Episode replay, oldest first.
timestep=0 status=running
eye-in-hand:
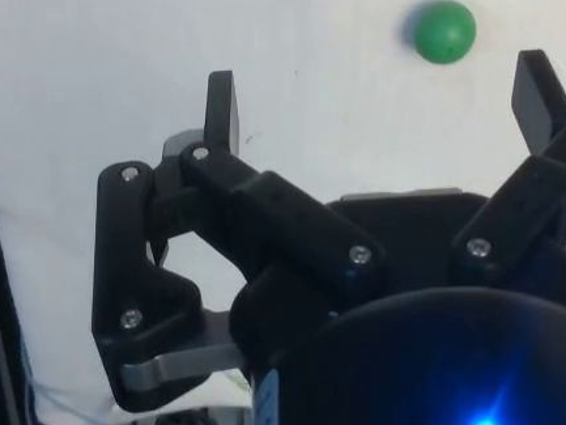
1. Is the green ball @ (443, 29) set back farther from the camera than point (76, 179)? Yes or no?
no
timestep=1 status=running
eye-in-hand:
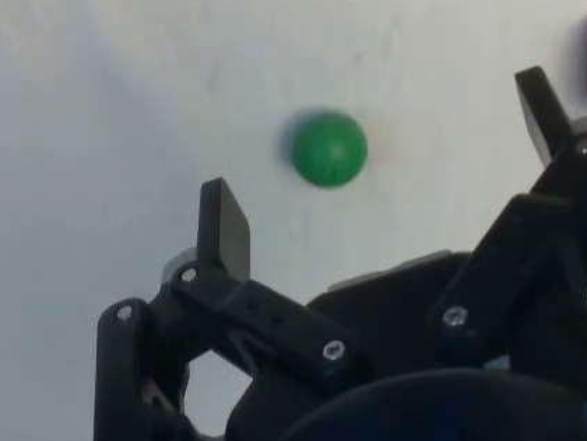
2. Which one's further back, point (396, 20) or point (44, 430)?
point (44, 430)
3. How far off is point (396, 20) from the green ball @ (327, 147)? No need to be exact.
8 cm
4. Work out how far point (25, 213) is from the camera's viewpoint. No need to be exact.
53 cm
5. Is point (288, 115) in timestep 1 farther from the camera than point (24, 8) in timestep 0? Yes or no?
no
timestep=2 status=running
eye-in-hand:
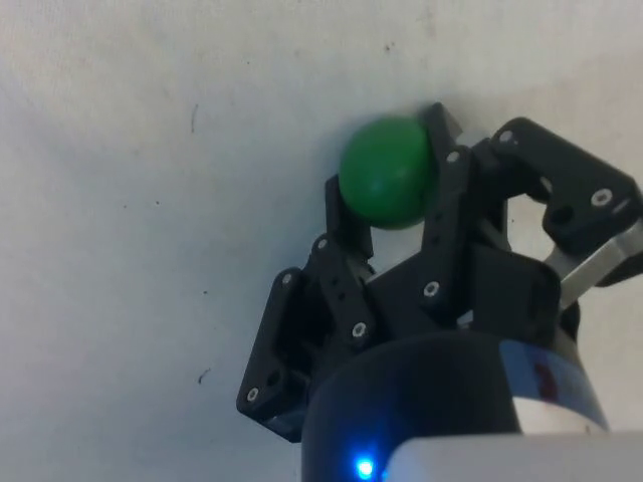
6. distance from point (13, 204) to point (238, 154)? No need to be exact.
10 cm
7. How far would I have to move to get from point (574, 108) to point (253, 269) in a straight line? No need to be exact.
16 cm
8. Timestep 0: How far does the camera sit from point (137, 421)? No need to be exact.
91 cm
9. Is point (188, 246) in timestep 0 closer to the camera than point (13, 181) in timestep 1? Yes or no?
no
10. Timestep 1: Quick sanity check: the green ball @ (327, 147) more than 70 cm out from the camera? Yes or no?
no
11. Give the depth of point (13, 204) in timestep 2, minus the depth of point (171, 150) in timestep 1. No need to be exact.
-24 cm
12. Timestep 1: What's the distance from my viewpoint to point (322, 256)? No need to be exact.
56 cm
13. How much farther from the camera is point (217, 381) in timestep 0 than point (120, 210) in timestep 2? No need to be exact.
56 cm
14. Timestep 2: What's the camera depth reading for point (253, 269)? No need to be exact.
30 cm
